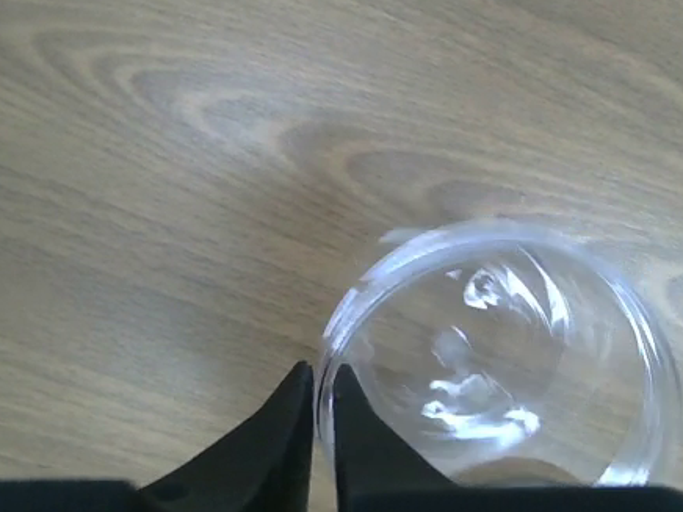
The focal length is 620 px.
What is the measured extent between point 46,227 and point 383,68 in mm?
112

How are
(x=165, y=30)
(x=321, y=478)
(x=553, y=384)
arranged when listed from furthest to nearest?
(x=553, y=384) > (x=165, y=30) > (x=321, y=478)

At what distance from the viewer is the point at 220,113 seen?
18.5 centimetres

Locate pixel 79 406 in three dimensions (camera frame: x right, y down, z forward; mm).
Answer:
(-84, 48, 193)

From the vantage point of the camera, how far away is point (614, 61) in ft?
0.63

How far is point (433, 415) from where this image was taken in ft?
0.67

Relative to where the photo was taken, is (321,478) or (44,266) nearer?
(321,478)

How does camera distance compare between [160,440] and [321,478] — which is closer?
[321,478]

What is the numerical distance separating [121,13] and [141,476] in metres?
0.14

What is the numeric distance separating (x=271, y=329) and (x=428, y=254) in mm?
55

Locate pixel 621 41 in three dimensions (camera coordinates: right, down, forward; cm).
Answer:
(8.5, -6.5, 19.0)

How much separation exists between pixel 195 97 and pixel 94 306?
7.0 centimetres

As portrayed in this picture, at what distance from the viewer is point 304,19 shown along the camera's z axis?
18.4 centimetres

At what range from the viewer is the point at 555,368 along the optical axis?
20.4 centimetres

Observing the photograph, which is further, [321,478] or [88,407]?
[88,407]

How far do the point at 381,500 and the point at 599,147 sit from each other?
18.5cm

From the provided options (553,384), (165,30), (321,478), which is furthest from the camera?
(553,384)

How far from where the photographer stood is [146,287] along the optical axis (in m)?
0.19

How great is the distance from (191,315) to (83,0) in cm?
9.6

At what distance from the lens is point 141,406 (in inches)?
7.64

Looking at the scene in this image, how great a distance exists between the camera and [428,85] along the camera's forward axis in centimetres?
18.8

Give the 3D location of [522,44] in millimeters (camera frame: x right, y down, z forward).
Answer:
(55, -63, 189)

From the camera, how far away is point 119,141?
0.18m
